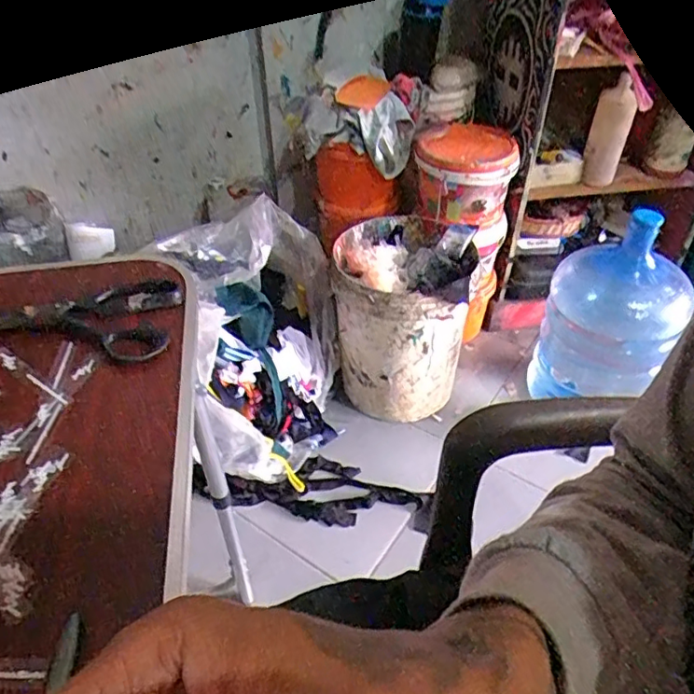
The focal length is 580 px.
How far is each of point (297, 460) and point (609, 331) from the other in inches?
26.38

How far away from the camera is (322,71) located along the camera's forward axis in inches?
45.18

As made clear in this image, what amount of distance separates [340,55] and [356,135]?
169mm

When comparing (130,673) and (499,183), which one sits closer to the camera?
(130,673)

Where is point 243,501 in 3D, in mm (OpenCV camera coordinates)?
(-198, 296, 1104)

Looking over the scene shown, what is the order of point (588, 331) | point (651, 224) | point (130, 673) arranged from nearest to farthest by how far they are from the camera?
point (130, 673) < point (651, 224) < point (588, 331)

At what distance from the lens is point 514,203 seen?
123.9 cm

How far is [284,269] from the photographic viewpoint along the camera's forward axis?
1163mm

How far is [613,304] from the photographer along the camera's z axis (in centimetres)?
109.4

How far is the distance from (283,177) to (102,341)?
2.599 ft

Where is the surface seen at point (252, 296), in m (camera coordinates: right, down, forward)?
(-0.180, -0.097, 1.095)

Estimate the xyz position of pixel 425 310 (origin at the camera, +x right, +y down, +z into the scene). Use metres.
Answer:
(0.145, -0.068, 1.055)

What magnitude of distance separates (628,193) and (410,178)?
0.51m

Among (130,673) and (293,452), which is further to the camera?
(293,452)

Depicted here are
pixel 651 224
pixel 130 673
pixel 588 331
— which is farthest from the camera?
pixel 588 331

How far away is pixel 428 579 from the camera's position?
0.52 metres

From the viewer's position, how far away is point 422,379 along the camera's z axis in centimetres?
119.1

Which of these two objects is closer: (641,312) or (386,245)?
(641,312)

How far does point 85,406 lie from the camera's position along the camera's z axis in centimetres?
45.6

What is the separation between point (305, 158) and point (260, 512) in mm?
717

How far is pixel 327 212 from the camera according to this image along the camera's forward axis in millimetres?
1216

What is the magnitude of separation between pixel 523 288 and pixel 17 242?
1203 millimetres

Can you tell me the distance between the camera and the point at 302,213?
1182mm
